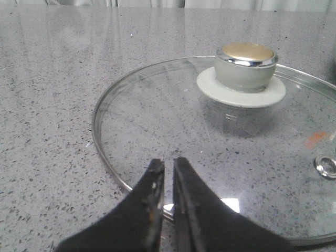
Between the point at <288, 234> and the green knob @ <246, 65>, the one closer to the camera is the point at <288, 234>.
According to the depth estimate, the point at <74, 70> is 312 mm from the camera.
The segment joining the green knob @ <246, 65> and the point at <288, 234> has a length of 114 mm.
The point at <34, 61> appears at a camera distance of 329 mm.
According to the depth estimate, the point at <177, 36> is 428 mm from the camera.
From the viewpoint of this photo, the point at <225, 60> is 202 mm away.
